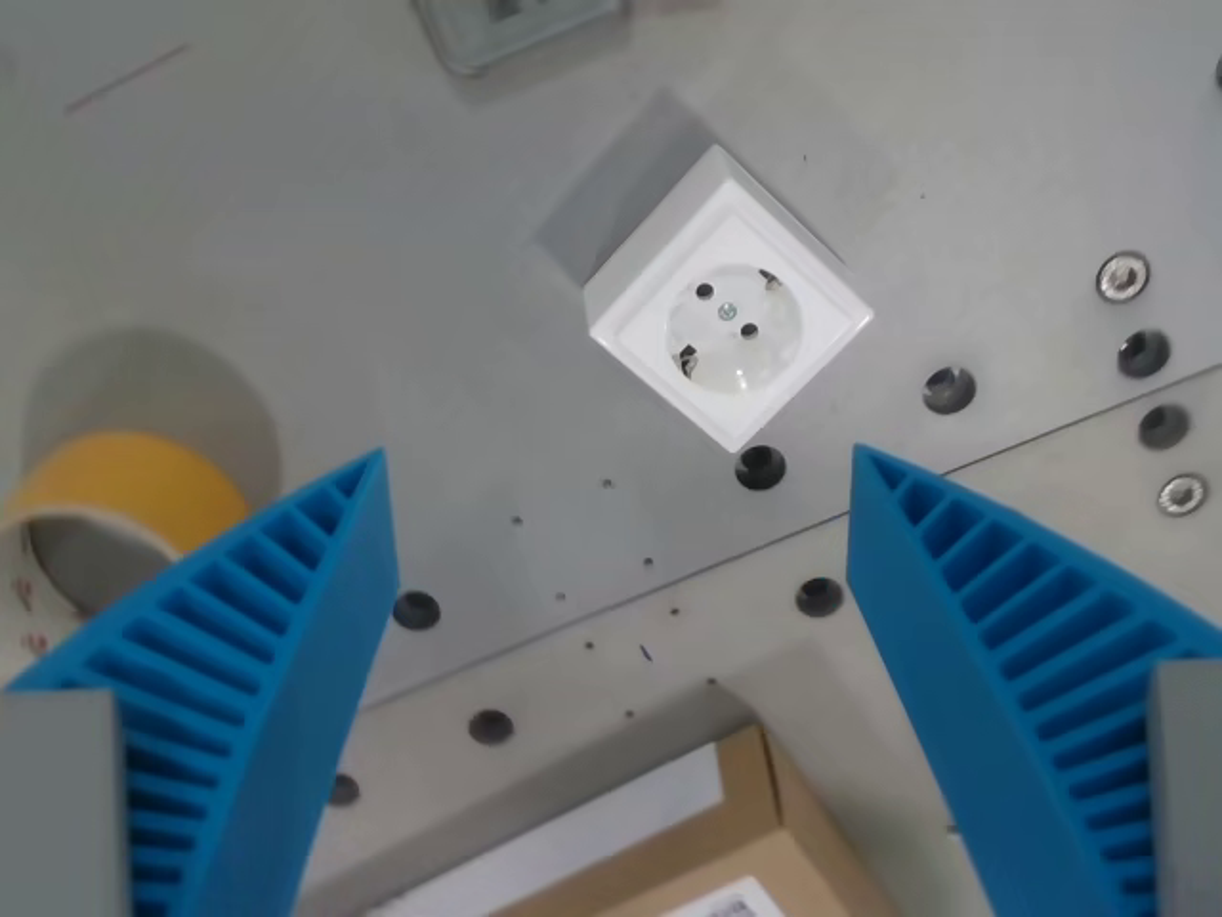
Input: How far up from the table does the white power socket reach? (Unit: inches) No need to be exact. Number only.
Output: 2
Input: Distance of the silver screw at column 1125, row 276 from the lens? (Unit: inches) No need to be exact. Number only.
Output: 15
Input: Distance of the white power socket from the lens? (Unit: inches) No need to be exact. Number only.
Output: 14
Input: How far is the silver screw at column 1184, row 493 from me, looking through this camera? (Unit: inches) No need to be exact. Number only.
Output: 17
